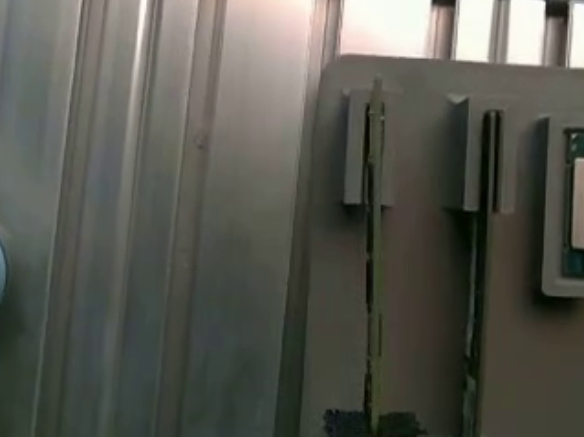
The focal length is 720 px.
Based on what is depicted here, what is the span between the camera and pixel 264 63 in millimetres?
244

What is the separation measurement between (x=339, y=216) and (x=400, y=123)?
0.037 metres

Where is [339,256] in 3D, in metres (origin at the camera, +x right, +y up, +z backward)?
(0.016, -0.012, -0.241)

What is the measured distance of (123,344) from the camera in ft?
0.822

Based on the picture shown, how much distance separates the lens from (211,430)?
0.816ft

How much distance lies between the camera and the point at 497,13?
0.242 metres

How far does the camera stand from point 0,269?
0.707 feet

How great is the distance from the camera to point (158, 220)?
0.249 metres

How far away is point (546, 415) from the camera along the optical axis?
0.236 m

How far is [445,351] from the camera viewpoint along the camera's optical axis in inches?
9.34

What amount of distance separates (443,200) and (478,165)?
0.025 meters

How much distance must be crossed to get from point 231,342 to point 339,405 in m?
0.041

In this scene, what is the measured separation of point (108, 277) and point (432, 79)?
0.128 m

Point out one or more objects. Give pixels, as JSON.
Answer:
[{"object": "ram", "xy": [378, 240]}]

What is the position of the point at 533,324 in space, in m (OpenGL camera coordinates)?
(0.079, -0.035, -0.235)
